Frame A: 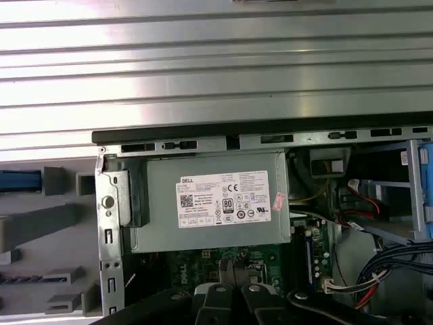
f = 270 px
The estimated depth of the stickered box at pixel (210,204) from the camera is 22.2 cm.
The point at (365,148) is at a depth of 29.5 cm.
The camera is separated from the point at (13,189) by 29.0 cm.
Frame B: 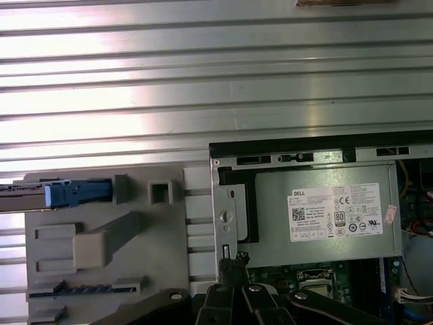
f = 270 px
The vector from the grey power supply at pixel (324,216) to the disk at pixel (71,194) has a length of 21.8 cm.
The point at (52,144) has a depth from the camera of 37.1 cm.
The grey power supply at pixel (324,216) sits 21.7 cm from the camera.
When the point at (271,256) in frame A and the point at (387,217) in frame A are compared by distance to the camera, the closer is the point at (387,217) in frame A.
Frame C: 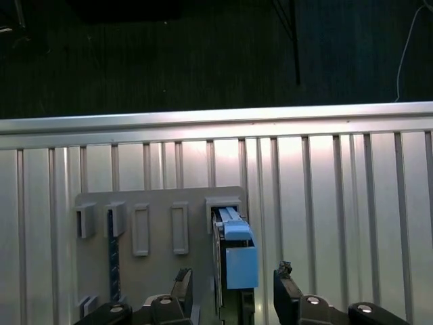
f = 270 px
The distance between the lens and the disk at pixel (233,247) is 17.4 cm.
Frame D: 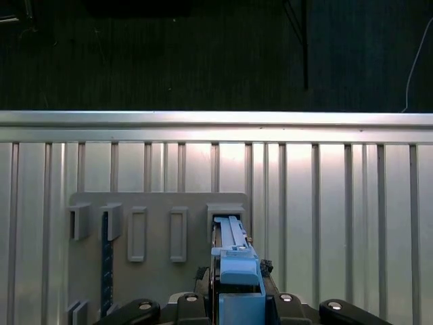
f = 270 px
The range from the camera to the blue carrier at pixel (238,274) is 12.4 cm.
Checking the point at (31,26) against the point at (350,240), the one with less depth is the point at (350,240).
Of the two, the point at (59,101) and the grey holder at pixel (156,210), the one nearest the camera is the grey holder at pixel (156,210).
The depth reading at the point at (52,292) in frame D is 30.9 cm.
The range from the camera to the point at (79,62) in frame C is 114.7 cm.
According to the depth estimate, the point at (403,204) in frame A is 27.0 cm from the camera.
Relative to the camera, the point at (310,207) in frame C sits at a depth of 33.5 cm.
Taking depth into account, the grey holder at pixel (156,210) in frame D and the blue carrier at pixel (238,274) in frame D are 19.6 cm apart.
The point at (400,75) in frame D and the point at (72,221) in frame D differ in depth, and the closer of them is the point at (72,221) in frame D.
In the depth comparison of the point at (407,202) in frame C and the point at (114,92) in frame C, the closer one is the point at (407,202) in frame C.
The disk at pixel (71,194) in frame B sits 23.4 cm from the camera.
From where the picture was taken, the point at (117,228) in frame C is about 30.2 cm away.
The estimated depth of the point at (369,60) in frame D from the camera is 115.2 cm.
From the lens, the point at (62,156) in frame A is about 37.7 cm away.
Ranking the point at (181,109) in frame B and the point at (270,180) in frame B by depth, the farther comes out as the point at (181,109) in frame B.
